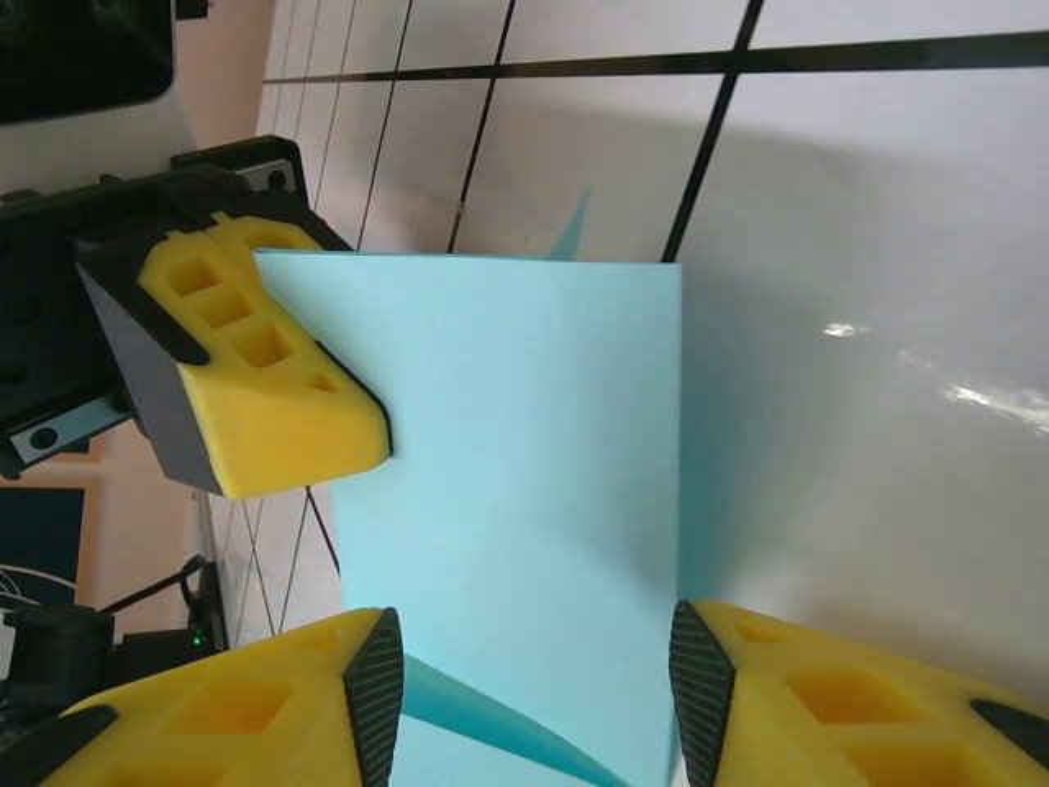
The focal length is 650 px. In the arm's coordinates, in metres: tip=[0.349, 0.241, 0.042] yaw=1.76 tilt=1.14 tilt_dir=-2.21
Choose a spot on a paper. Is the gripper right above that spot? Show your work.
Paper: pixel (515, 528)
Where the gripper would land: (643, 631)
Error right in the image ≈ -0.019 m
Error up in the image ≈ 0.017 m
Image right, in the arm's axes = (cos(yaw), sin(yaw)) = (cos(1.76), sin(1.76)) = (-0.188, 0.982)
Image up, in the arm's axes = (-sin(yaw), cos(yaw)) = (-0.982, -0.188)
Move = error right × image right + error up × image up = -0.019 × (-0.188, 0.982) + 0.017 × (-0.982, -0.188) = (-0.013, -0.022) m
Target = tip + move = (0.349, 0.241) + (-0.013, -0.022) = (0.336, 0.219) m
Length of the move = √((-0.013)² + (-0.022)²) = 0.026 m
Lined up (within 0.02 m)? 0.026 ≥ 0.02, so no
